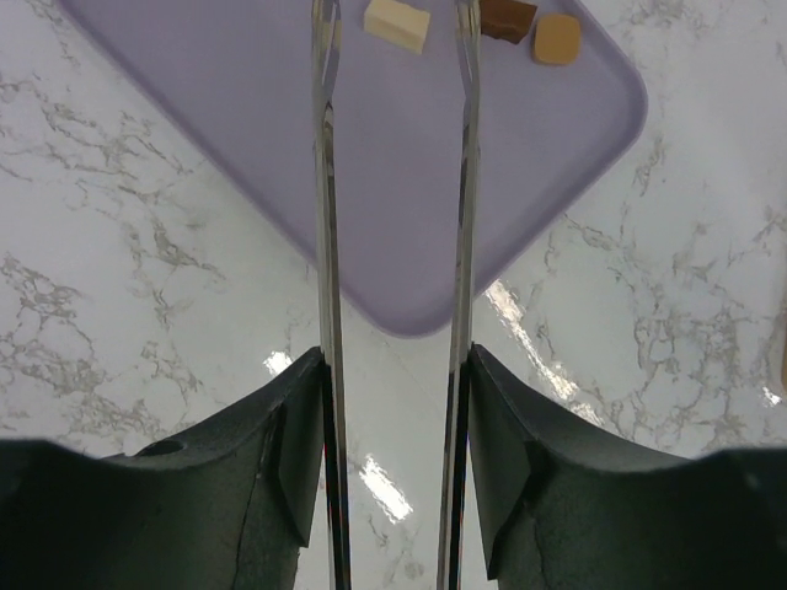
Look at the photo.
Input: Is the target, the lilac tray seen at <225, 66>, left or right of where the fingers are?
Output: Hmm, left.
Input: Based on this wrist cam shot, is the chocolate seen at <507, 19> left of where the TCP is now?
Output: No.
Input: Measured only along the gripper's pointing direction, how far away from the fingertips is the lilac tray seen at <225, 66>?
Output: About 20.2 centimetres.
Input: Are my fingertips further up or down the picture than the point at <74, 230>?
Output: In the picture, the fingertips appear further down.
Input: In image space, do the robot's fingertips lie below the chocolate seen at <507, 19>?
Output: Yes.
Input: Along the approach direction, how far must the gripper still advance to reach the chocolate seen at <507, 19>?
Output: Still 21.4 centimetres.
